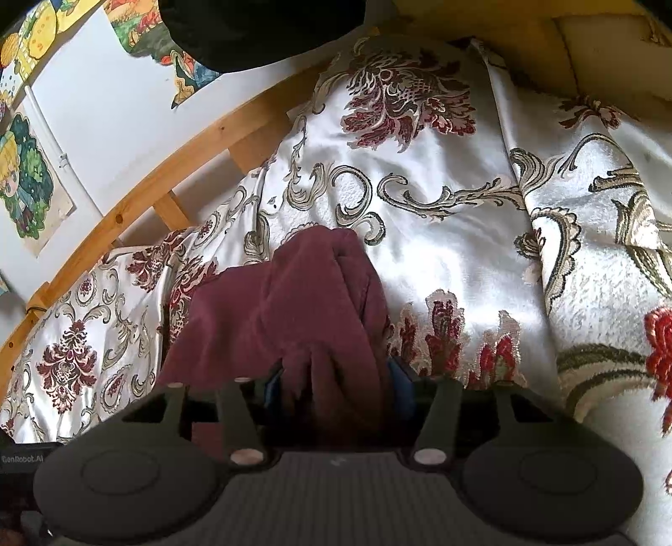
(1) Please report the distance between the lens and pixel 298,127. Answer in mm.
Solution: approx. 397 mm
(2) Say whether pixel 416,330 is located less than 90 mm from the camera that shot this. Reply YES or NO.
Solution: NO
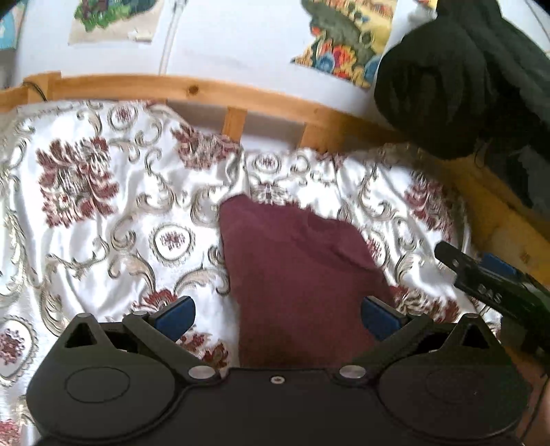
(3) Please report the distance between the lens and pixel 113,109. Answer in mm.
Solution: approx. 389 mm
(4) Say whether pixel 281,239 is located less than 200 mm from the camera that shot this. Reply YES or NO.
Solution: NO
